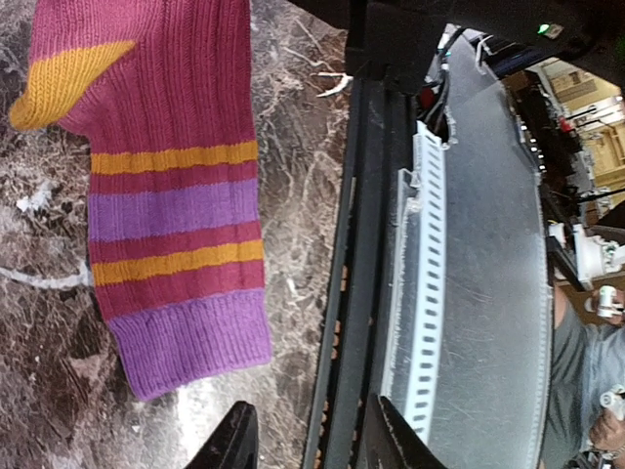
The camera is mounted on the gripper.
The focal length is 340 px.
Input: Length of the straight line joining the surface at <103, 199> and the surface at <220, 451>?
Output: 12.0 centimetres
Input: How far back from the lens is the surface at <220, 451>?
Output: 6.0 centimetres
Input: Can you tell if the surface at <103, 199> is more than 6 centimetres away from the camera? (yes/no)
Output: yes
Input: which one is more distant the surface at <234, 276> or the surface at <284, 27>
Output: the surface at <284, 27>
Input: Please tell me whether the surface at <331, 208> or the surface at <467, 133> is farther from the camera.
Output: the surface at <467, 133>
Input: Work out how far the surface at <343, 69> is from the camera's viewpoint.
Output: 26.0 centimetres
